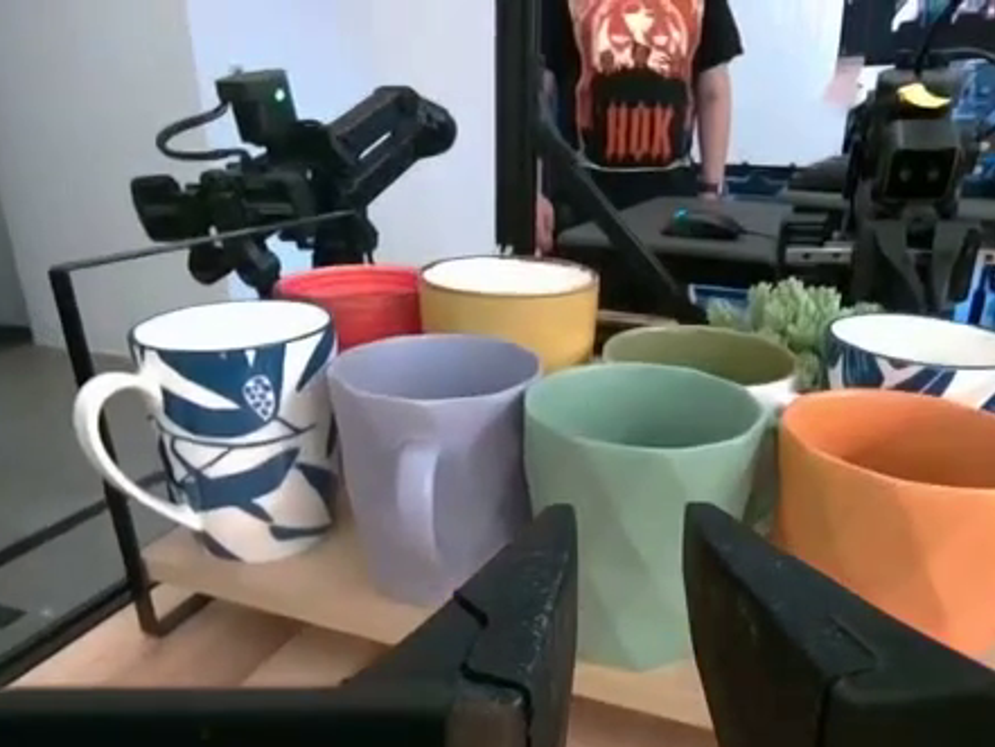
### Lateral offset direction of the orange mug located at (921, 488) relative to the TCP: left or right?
right

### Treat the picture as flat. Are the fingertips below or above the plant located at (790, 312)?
Below.

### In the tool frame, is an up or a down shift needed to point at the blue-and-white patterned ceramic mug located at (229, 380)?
down

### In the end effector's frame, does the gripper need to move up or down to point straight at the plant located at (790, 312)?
down

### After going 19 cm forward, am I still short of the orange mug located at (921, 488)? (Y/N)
N.

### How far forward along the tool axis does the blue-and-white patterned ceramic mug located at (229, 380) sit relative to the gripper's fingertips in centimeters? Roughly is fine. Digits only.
18

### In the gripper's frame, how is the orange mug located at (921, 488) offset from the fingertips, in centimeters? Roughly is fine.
9 right / 4 down / 10 forward

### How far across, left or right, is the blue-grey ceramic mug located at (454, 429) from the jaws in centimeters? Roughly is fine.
5 left

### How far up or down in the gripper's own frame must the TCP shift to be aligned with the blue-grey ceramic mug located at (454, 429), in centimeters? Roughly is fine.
5 down

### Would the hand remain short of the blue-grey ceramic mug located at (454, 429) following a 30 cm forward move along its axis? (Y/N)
N.

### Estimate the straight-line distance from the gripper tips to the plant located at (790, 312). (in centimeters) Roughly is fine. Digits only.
37

